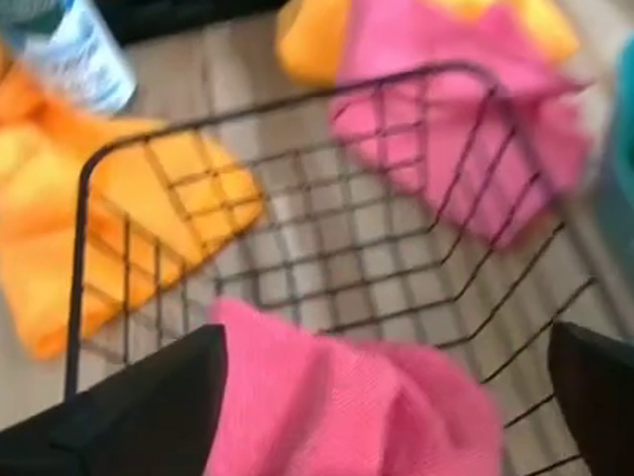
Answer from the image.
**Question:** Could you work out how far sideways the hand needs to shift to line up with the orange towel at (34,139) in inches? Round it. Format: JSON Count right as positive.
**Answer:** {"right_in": -10}

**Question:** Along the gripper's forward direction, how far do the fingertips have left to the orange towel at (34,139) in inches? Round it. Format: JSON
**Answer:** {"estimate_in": 13}

